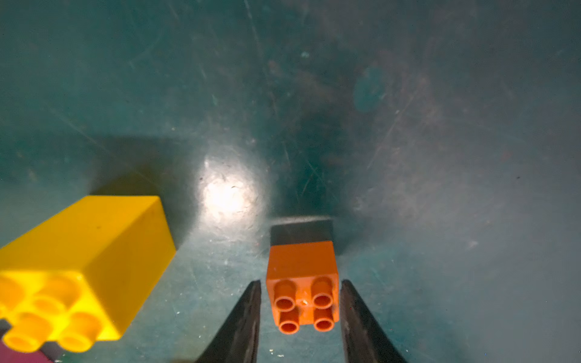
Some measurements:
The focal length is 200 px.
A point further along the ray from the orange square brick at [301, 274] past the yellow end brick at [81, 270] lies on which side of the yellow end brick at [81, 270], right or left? left
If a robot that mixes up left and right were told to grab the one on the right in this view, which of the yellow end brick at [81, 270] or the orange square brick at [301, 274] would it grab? the yellow end brick
